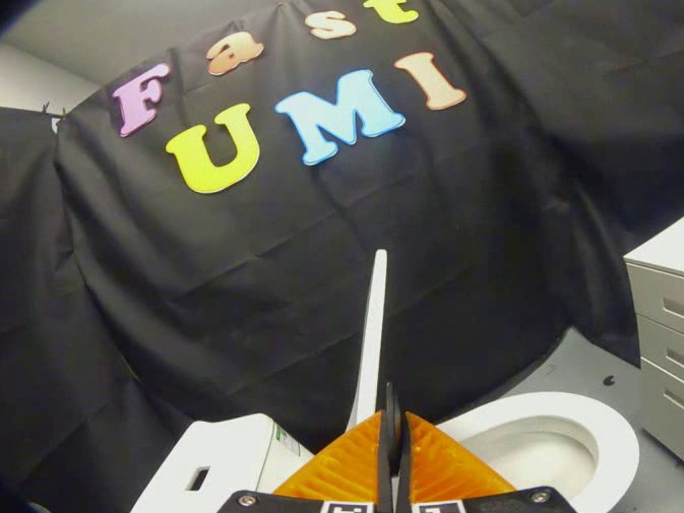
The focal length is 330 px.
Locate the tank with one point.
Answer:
(202,484)

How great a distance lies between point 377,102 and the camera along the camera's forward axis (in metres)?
0.996

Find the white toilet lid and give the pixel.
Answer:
[372, 341]

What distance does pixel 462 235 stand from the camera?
100.4cm

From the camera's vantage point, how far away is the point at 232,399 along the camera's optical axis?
944 millimetres

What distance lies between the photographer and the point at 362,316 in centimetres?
97.9

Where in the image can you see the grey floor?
[660,489]

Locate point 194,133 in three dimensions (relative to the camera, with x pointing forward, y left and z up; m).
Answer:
(0.989, 0.518, 0.476)

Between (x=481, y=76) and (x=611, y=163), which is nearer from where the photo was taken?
(x=611, y=163)

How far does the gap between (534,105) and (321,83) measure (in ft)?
2.454

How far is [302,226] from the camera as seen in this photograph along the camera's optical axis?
98.0cm

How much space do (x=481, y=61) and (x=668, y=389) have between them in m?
1.314

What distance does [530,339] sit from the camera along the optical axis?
1.035m

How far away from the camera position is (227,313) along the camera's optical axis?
96.0cm

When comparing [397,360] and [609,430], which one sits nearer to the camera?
[609,430]

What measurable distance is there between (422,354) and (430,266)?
1.057 feet

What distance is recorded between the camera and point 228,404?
0.942 m

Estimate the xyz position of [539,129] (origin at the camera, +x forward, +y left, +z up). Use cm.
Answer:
(94.9, -66.9, 53.5)

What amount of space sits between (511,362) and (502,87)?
1.172 metres

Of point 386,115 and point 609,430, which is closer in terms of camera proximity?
point 609,430
